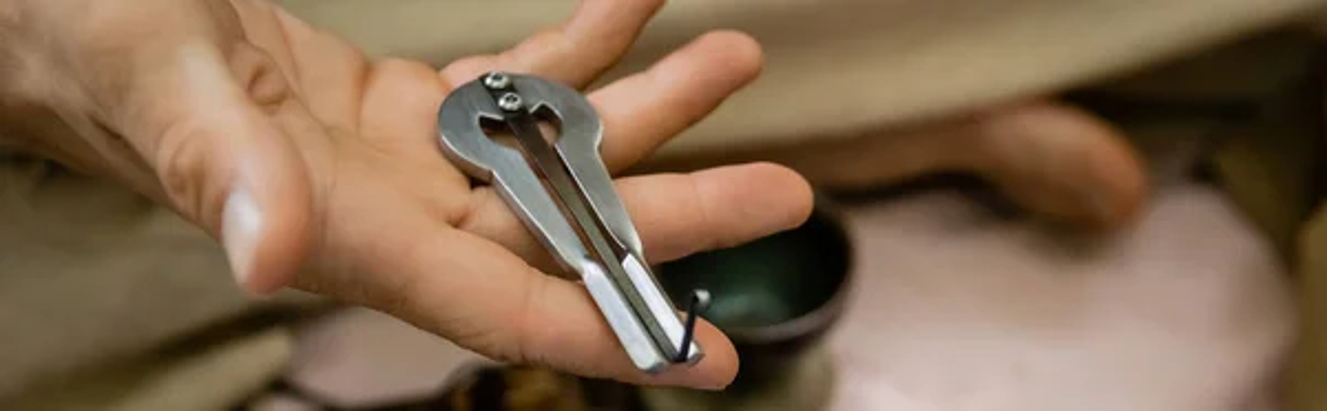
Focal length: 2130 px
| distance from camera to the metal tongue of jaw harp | 54 centimetres |
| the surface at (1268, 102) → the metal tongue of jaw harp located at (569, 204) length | 31 centimetres |
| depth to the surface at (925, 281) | 73 centimetres |
